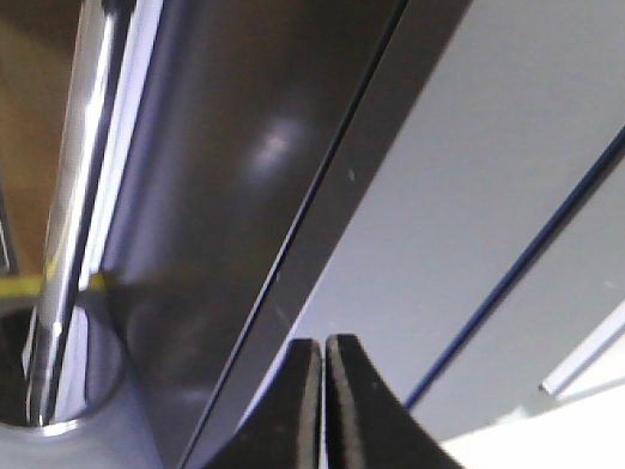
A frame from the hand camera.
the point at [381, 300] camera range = 77.9 centimeters
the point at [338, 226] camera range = 62.3 centimeters
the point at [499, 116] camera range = 61.8 centimeters
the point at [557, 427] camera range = 148.9 centimeters
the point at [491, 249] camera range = 81.6 centimeters
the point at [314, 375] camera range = 10.0 centimeters
